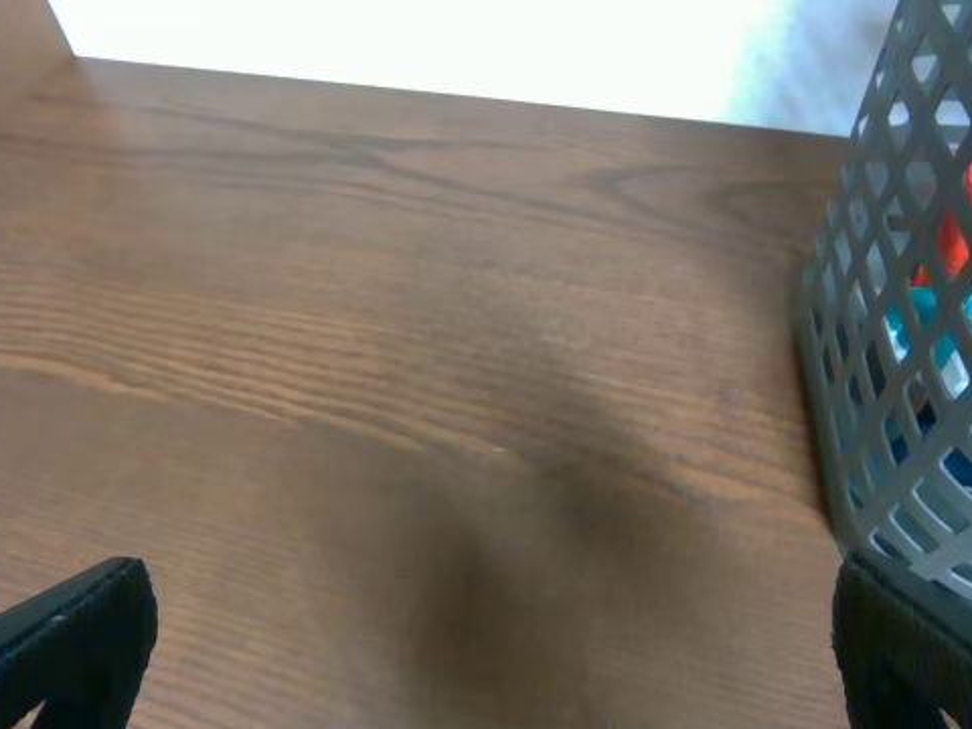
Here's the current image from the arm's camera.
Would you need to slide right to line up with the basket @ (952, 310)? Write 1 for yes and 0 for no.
1
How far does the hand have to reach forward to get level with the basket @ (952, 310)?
13.4 cm
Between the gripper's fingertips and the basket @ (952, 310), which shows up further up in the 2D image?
the basket @ (952, 310)
